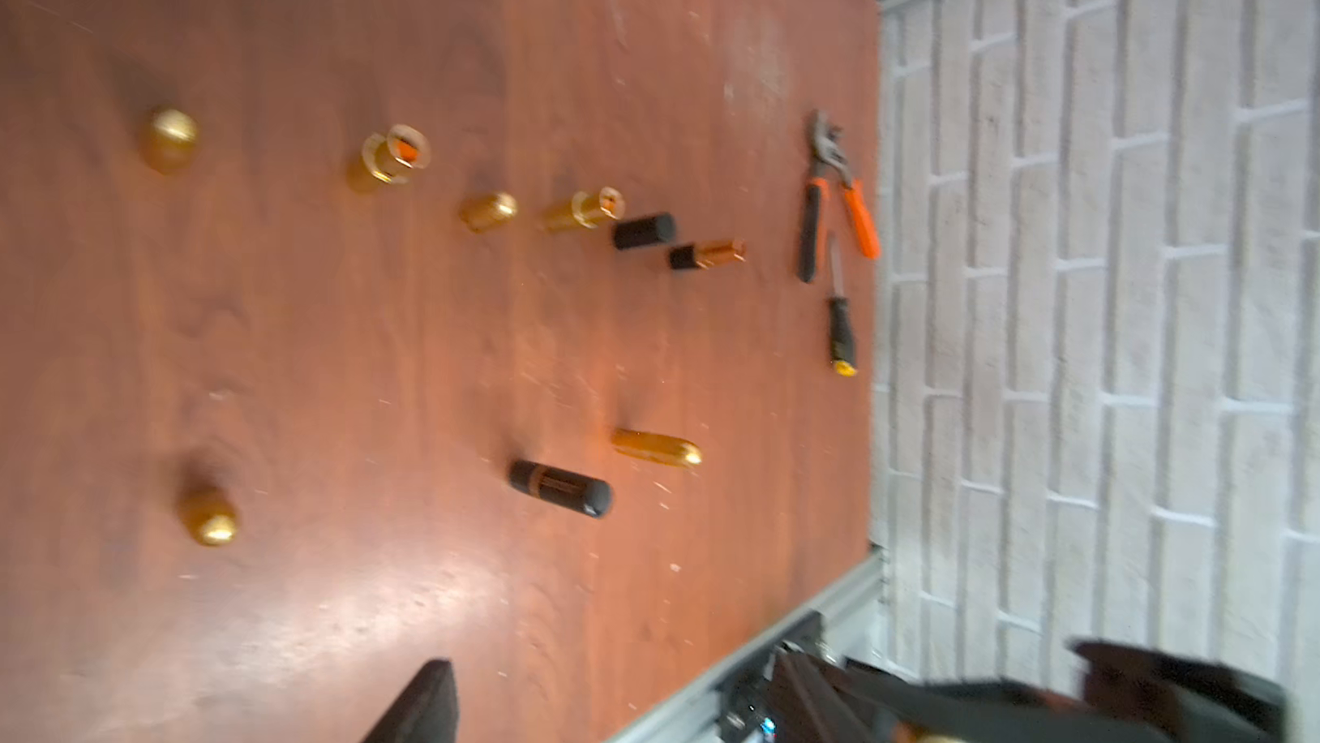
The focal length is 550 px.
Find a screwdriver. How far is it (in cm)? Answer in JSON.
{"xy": [844, 352], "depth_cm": 66.0}
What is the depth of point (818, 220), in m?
0.601
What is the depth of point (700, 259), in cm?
43.4
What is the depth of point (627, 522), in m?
0.432
